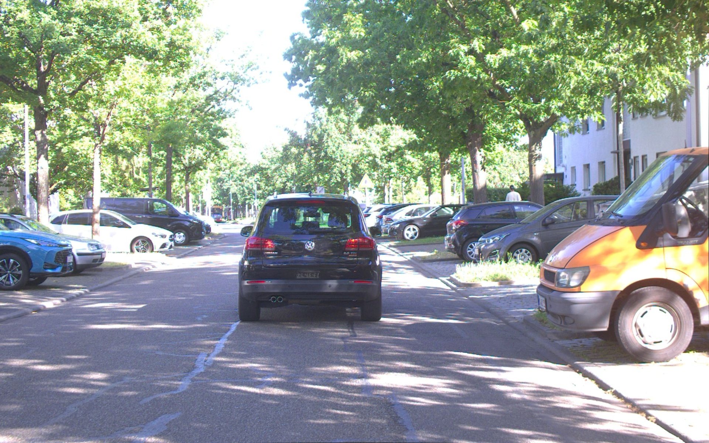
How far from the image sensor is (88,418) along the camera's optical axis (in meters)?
9.13

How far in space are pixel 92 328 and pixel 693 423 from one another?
9.51 m

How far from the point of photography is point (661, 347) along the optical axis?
11.6 meters

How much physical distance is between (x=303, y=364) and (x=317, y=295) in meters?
3.26

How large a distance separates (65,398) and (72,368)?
6.01 feet

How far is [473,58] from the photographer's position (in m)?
32.6

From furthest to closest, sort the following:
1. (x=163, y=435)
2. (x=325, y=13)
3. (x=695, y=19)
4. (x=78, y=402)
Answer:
(x=325, y=13), (x=695, y=19), (x=78, y=402), (x=163, y=435)

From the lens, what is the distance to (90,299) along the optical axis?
22.5m

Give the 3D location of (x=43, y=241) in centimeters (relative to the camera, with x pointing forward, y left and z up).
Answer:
(2417, 590, -46)

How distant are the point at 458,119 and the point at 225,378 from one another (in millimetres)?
36373

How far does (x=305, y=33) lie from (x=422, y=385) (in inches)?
1808

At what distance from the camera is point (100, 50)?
109 feet

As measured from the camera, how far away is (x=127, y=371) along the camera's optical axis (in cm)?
1173

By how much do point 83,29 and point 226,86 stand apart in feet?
111

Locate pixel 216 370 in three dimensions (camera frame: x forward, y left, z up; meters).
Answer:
(11.65, 1.25, -1.40)

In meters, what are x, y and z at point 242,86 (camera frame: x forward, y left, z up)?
(63.00, 5.44, 6.43)

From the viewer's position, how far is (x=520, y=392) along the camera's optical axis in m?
10.5

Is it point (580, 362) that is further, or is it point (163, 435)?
point (580, 362)

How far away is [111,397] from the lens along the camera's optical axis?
1042 centimetres

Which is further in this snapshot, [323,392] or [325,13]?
[325,13]

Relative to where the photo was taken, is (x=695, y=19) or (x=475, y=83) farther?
(x=475, y=83)

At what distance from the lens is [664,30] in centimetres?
1383

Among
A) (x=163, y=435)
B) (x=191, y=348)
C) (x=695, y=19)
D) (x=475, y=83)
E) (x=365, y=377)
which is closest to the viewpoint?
(x=163, y=435)
